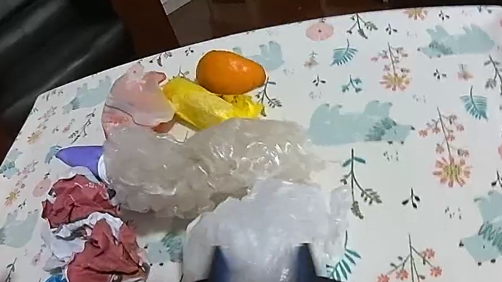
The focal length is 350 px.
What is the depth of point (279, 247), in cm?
12.4
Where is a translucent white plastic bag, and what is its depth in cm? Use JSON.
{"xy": [258, 229], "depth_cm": 12.8}
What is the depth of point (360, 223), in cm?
16.1
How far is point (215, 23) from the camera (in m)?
1.609
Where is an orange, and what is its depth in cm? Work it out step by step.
Position in the image: (223, 72)
Edge pixels: (196, 72), (265, 72)
Apparent size = 265 - 196 = 69 px
True size ≈ 5.3 cm
Depth = focal length × true size / apparent size = 350 × 5.3 / 69 = 26.9 cm
